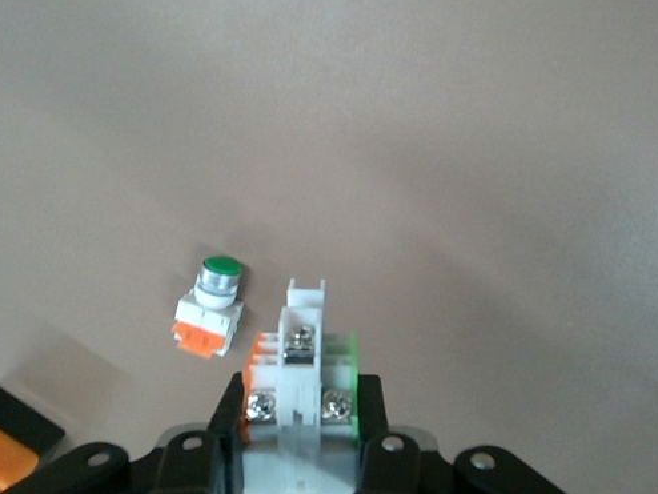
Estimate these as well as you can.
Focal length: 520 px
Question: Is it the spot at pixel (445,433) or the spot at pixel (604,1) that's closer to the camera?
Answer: spot at pixel (604,1)

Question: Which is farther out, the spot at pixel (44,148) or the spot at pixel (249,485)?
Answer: spot at pixel (44,148)

